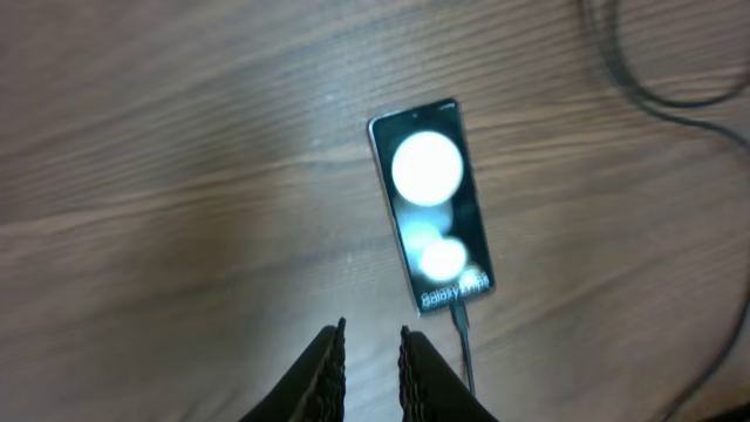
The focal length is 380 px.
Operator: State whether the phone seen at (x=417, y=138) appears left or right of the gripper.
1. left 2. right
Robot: 2.
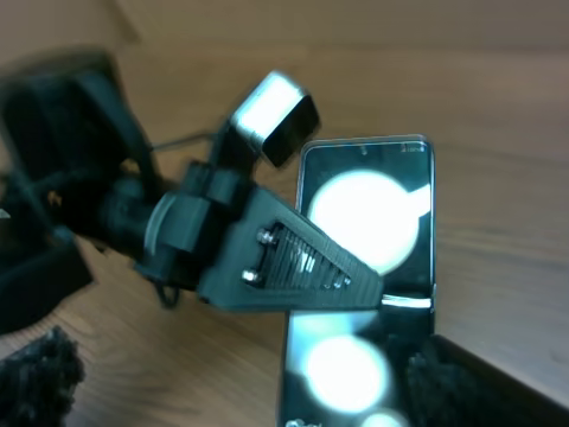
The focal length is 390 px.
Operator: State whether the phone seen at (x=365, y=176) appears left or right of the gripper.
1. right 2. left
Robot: 1.
